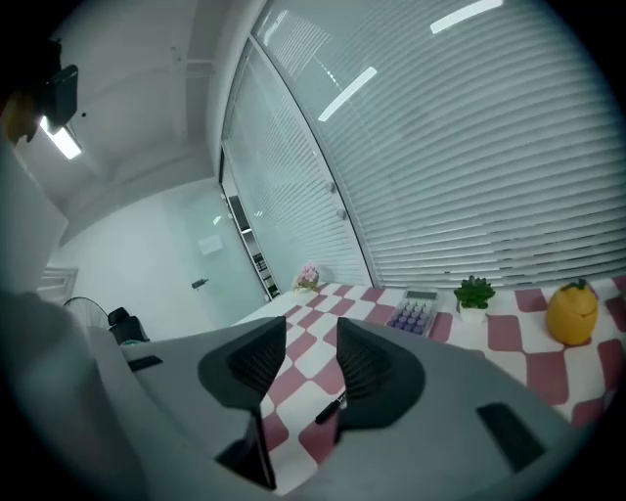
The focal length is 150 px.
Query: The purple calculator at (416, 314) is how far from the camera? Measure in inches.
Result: Close to 9.9 in.
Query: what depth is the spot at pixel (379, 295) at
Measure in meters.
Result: Roughly 0.428 m.
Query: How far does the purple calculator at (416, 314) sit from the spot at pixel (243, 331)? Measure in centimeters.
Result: The distance is about 32.2 cm.
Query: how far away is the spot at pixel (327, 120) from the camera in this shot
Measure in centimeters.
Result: 39.2 cm, roughly.
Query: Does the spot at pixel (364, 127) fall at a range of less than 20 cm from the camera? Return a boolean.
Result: False
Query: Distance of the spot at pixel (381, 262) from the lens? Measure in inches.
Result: It's about 18.0 in away.
